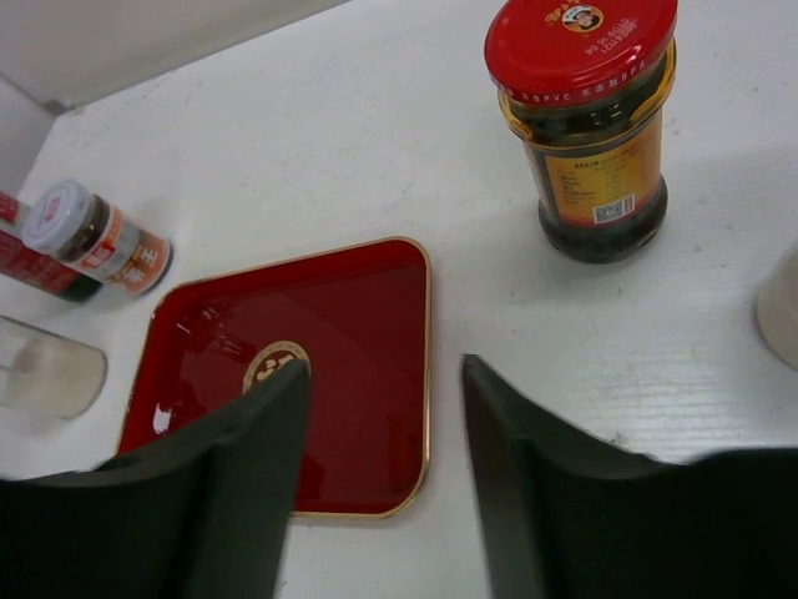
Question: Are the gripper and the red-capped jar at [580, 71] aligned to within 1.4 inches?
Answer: no

